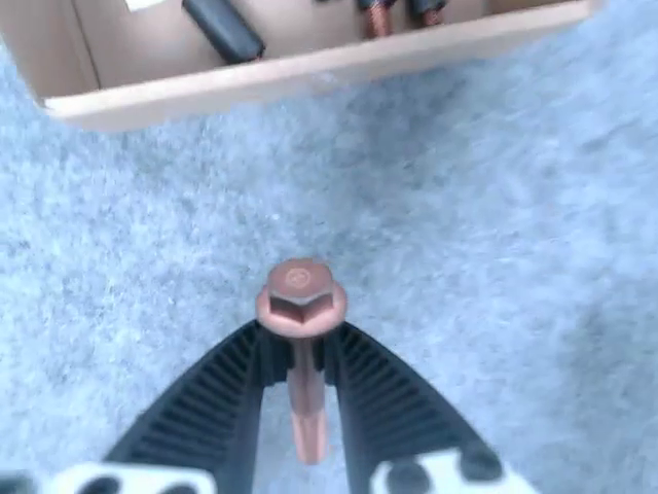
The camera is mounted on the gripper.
From the lens, the black sleeve near (x=223, y=26) is about one hundred ninety-one millimetres away.
The copper bolt near (x=298, y=309) lies at roughly one hundred thirteen millimetres from the camera.
The additional distance from the camera to the spot at pixel (x=534, y=226), beyond the spot at pixel (x=297, y=62), is one hundred millimetres.
